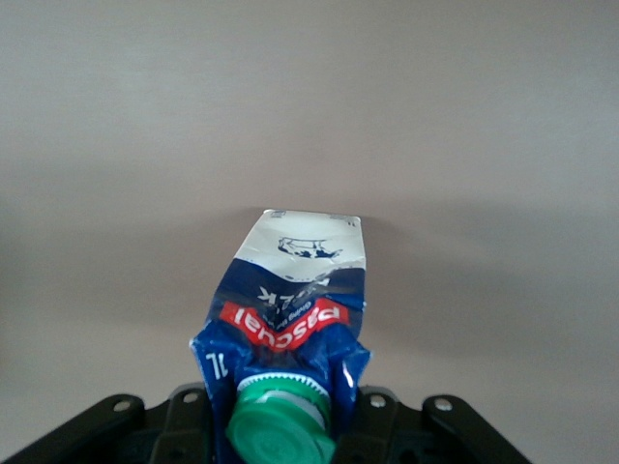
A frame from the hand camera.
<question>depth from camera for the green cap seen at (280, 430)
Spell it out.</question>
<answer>One hundred three millimetres.</answer>
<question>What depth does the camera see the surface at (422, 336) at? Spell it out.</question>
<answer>Three hundred fifty millimetres.</answer>
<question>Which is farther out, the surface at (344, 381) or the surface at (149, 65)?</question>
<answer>The surface at (149, 65).</answer>
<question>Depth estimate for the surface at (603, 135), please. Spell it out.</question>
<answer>Two hundred ninety-nine millimetres.</answer>
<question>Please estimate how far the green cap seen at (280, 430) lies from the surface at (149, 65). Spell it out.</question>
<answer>Three hundred four millimetres.</answer>
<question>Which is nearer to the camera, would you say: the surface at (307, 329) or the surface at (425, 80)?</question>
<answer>The surface at (307, 329).</answer>
